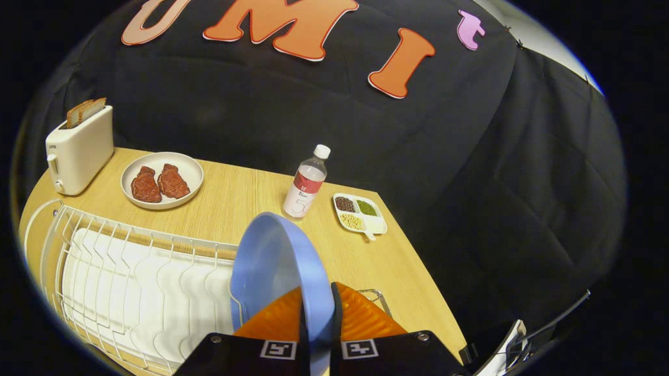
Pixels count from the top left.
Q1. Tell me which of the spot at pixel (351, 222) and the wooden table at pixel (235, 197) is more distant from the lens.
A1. The spot at pixel (351, 222)

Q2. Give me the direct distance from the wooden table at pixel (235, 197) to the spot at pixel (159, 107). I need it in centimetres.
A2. 40.2 centimetres

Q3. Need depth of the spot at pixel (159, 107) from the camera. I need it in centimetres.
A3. 40.1 centimetres

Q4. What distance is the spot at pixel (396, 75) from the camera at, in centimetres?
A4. 55.1 centimetres

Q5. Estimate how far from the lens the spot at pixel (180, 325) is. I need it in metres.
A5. 0.155 metres

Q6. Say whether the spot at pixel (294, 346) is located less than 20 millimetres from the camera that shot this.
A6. Nope

